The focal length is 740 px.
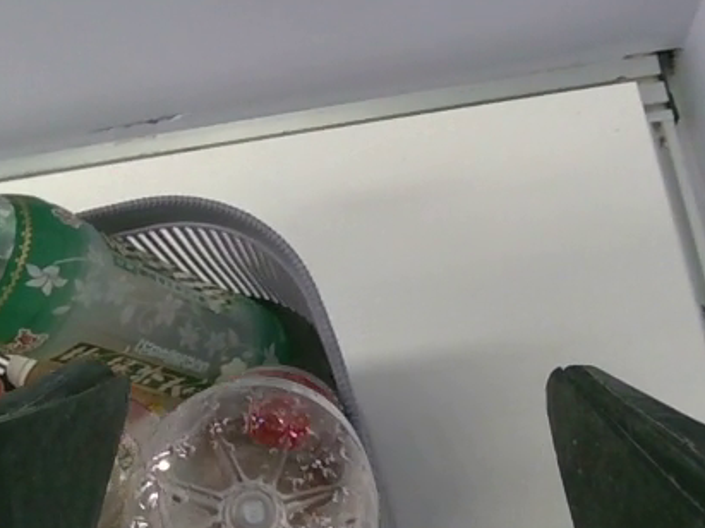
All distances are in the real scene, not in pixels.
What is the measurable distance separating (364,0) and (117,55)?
21.5 centimetres

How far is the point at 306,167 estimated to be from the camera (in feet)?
2.222

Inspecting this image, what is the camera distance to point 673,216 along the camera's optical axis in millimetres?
616

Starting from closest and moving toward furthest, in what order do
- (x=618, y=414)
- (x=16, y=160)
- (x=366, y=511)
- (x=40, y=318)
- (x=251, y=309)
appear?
(x=618, y=414)
(x=366, y=511)
(x=40, y=318)
(x=251, y=309)
(x=16, y=160)

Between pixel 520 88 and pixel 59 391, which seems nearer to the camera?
pixel 59 391

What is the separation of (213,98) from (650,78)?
1.310 feet

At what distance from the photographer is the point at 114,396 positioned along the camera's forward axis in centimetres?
14.2

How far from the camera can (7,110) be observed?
68.1cm

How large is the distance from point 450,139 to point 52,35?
34.5 centimetres

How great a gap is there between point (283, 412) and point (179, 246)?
15.8 cm

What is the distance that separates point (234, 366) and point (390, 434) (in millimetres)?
284

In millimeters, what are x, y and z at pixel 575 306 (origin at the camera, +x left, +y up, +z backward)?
(-177, -33, -587)

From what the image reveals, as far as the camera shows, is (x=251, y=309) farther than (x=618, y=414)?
Yes

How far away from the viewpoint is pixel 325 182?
2.192 ft

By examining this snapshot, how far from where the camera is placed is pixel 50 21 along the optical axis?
0.585 m

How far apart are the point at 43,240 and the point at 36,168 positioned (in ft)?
1.677

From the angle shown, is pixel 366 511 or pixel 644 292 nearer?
pixel 366 511

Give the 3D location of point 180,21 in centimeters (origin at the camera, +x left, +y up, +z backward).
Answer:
(13.8, 19.5, -59.7)

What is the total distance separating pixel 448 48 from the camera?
650 mm

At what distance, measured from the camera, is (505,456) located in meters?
0.553

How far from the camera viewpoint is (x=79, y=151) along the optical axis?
72.6cm

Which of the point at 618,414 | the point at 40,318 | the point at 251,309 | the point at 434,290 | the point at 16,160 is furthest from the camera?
the point at 16,160

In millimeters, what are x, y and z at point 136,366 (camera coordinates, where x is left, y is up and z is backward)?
(86, -41, -293)
